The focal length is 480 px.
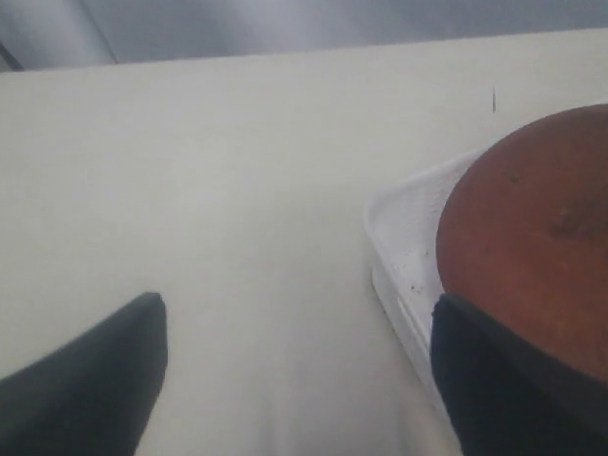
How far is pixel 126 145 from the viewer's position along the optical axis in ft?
1.325

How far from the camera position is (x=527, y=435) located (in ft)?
0.256

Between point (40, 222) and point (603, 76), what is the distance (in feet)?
1.541

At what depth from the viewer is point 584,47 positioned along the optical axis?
412mm

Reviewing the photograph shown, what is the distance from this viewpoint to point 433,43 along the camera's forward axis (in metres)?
0.424

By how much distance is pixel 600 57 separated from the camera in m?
0.406

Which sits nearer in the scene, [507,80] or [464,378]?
[464,378]

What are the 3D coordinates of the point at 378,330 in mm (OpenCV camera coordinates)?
(49, 68, 324)

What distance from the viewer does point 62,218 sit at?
37.7 centimetres

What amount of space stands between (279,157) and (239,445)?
210 mm

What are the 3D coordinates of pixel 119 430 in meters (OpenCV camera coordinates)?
(-0.035, 0.039, 0.095)

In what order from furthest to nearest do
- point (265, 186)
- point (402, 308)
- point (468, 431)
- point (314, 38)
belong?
point (314, 38) > point (265, 186) > point (402, 308) > point (468, 431)

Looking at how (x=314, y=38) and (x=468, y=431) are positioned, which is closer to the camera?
(x=468, y=431)

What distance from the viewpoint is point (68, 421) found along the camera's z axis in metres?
0.073

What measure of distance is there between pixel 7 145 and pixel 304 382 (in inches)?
12.65

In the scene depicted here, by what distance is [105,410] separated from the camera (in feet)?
0.288

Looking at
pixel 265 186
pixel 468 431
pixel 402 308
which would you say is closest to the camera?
pixel 468 431

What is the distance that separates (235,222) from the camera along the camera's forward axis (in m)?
0.367

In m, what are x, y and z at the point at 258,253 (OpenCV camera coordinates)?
(-0.034, 0.019, 0.354)

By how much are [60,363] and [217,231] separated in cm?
28.4

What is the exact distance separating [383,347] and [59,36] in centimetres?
63.3

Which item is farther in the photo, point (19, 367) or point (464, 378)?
point (19, 367)

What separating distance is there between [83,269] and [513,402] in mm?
339
